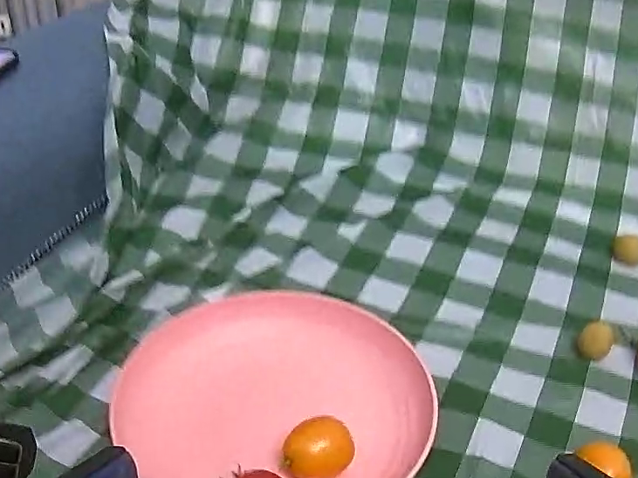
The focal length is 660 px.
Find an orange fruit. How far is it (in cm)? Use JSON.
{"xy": [317, 449], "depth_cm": 35.2}
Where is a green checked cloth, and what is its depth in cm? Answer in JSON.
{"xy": [428, 36], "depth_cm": 64.9}
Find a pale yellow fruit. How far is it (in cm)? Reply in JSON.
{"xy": [599, 338], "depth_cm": 44.4}
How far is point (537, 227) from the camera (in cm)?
57.1
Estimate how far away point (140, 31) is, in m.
0.587
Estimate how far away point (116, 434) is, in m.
0.362
